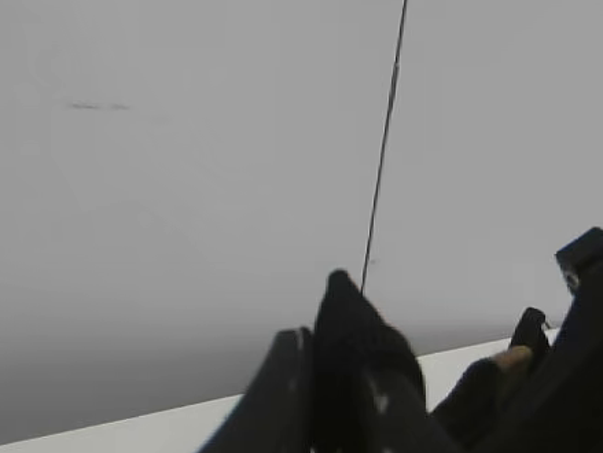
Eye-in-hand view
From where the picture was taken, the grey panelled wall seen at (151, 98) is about 19.4 inches away.
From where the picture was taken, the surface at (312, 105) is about 21.6 inches away.
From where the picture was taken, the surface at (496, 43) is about 23.7 inches away.
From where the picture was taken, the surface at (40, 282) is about 20.1 inches away.
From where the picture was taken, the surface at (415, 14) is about 22.0 inches away.
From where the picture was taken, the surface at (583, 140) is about 26.9 inches away.
